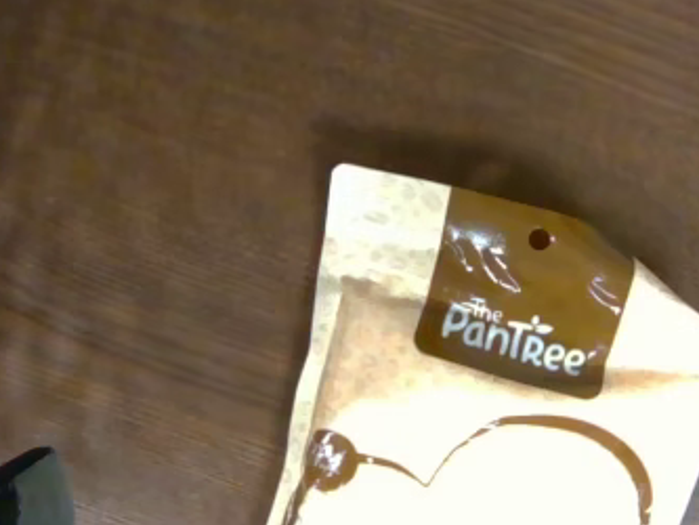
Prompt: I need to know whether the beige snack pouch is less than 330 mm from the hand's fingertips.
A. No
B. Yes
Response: B.

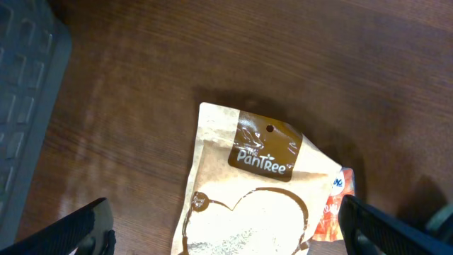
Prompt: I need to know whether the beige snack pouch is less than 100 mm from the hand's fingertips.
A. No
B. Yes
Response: A.

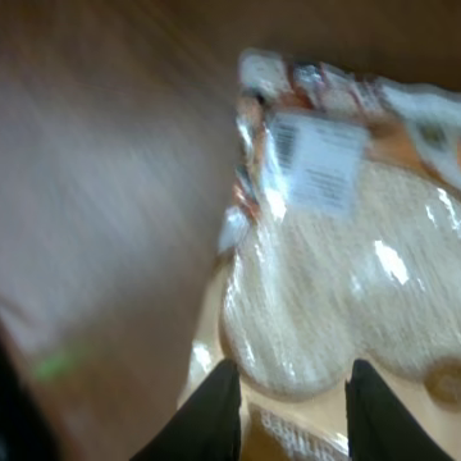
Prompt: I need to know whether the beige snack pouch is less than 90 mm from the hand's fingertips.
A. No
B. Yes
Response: A.

